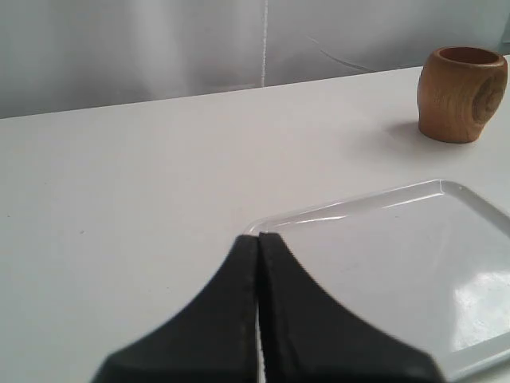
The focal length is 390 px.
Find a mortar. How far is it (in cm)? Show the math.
Position in the image: (462, 93)
Endpoints: (450, 142), (469, 47)
Size in pixels = sqrt((469 - 450)**2 + (142 - 47)**2) = 97 px
Physical size ~ 11.5 cm
Depth = focal length * physical size / size in pixels = 390 * 11.5 / 97 = 46.2 cm
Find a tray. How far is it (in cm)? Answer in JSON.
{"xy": [414, 264], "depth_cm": 32.7}
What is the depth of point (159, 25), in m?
0.624
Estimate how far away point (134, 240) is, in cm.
40.9
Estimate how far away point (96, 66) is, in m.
0.658
